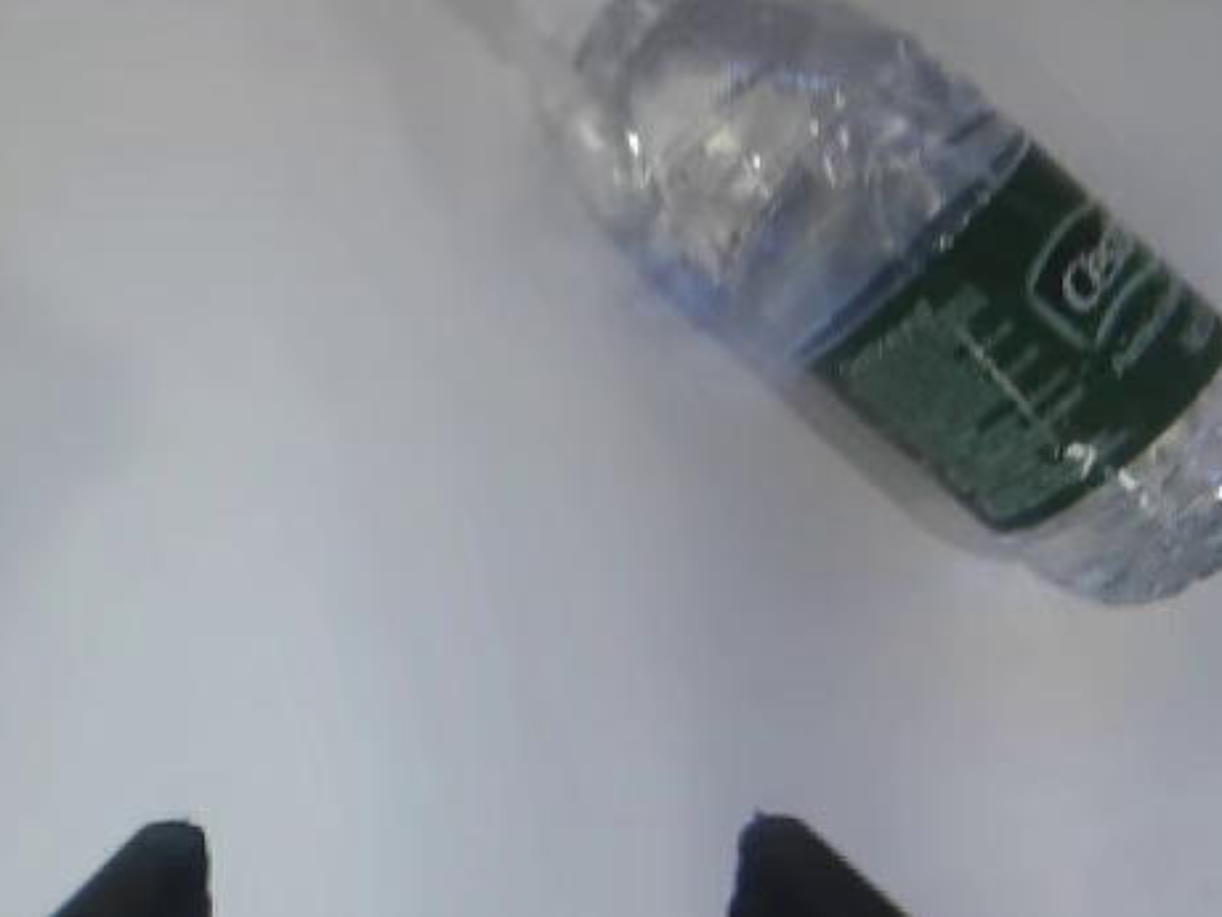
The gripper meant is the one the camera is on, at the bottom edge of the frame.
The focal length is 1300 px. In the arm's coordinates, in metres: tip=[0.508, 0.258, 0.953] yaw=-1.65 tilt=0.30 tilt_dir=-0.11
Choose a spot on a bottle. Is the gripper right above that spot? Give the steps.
Bottle: at (824, 190)
Where the gripper would land: (452, 657)
Error right in the picture ≈ 0.069 m
Error up in the picture ≈ 0.095 m
Picture right, in the arm's axes = (cos(yaw), sin(yaw)) = (cos(-1.65), sin(-1.65)) = (-0.079, -0.997)
Picture up, in the arm's axes = (-sin(yaw), cos(yaw)) = (0.997, -0.079)
Move = error right * picture right + error up * picture up = 0.069 * (-0.079, -0.997) + 0.095 * (0.997, -0.079) = (0.089, -0.076) m
Target = tip + move = (0.508, 0.258) + (0.089, -0.076) = (0.597, 0.182) m
Length of the move = sqrt(0.089^2 + (-0.076)^2) = 0.117 m
Lined up (within 0.02 m)? 0.117 >= 0.02, so no
